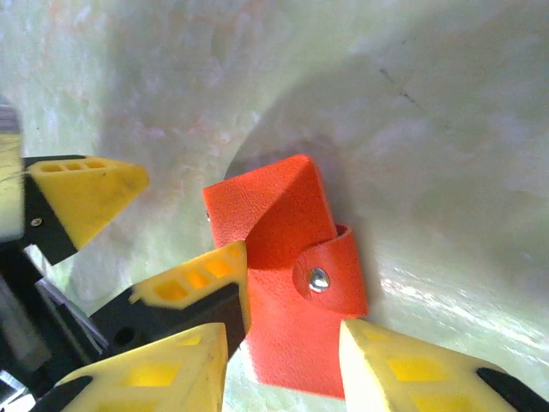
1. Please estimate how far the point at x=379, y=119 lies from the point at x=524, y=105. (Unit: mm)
approximately 45 mm
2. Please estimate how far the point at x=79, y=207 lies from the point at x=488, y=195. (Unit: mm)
approximately 204 mm
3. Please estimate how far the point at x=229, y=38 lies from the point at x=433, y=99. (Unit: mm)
approximately 105 mm
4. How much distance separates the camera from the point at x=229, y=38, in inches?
approximately 6.5 in
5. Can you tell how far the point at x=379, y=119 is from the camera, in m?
approximately 0.128 m
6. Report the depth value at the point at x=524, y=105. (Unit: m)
approximately 0.100 m
